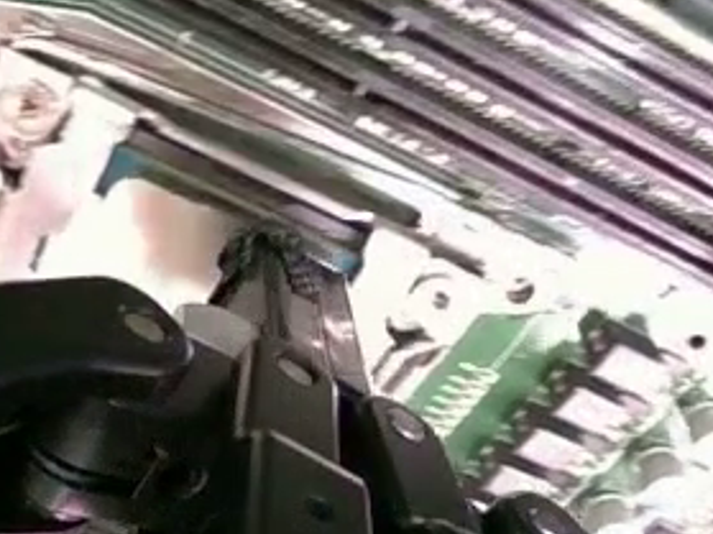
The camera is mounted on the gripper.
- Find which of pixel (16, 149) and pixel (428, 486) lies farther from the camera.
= pixel (16, 149)
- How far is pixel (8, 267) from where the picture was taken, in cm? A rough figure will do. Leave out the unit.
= 16
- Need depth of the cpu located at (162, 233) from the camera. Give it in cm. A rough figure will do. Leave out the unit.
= 16
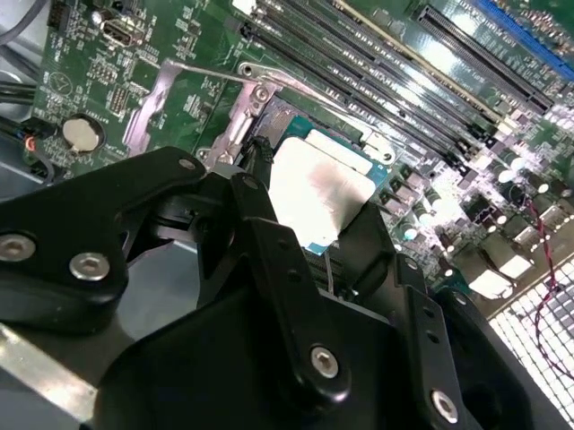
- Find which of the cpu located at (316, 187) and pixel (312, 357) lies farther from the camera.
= cpu located at (316, 187)
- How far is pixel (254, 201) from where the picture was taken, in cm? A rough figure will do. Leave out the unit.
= 11
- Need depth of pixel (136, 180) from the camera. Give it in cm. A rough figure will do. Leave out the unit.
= 9
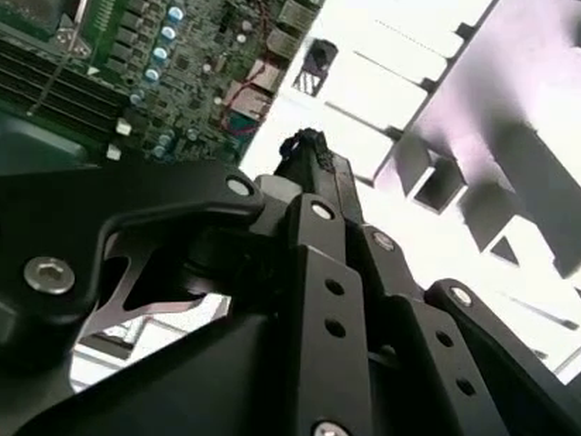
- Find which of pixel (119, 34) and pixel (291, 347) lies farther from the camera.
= pixel (119, 34)
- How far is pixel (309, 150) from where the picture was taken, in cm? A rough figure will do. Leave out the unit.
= 16
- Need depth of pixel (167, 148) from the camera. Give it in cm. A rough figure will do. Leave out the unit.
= 37
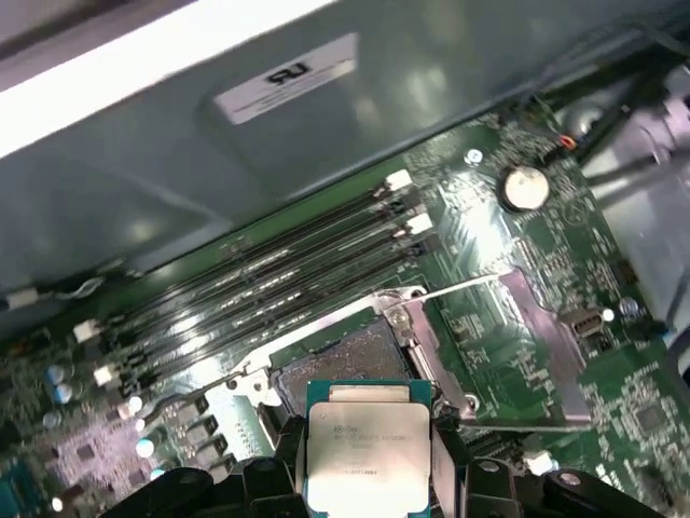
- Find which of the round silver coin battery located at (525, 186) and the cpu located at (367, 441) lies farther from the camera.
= round silver coin battery
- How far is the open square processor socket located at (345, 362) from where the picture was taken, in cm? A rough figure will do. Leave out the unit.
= 19
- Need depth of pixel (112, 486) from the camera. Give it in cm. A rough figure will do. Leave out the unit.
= 20
